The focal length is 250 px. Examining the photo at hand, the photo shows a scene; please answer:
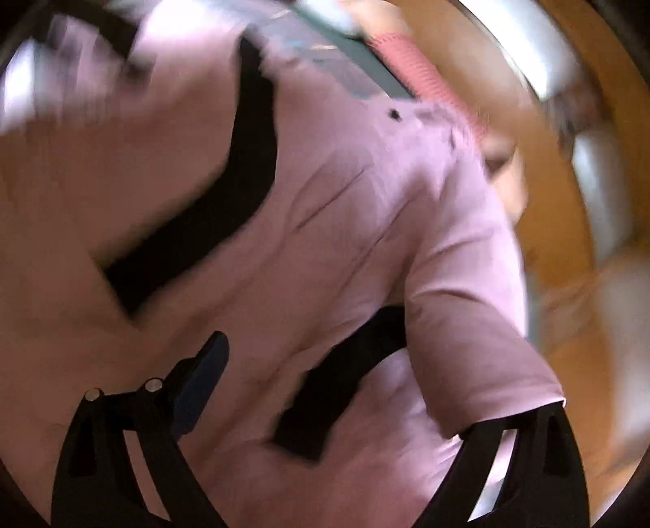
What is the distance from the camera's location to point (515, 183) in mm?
636

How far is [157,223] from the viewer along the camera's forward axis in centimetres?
13.2

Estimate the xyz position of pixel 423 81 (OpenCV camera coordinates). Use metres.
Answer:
(0.350, -0.631, 0.634)

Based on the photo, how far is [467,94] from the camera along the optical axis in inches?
30.56

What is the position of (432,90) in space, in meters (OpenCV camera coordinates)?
(0.382, -0.599, 0.639)

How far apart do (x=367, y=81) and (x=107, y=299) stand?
0.655 m

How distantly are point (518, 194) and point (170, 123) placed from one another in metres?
0.964

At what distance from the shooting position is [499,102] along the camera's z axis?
0.706m

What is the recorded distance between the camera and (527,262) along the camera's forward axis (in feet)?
3.370

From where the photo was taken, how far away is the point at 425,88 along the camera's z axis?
0.647 meters

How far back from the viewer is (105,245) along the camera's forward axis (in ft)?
0.351

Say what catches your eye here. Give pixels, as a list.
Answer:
- folded-in sleeve (466, 308)

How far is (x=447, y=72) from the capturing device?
0.756m

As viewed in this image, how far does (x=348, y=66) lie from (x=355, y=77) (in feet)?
0.164

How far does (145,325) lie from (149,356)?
0.018 m
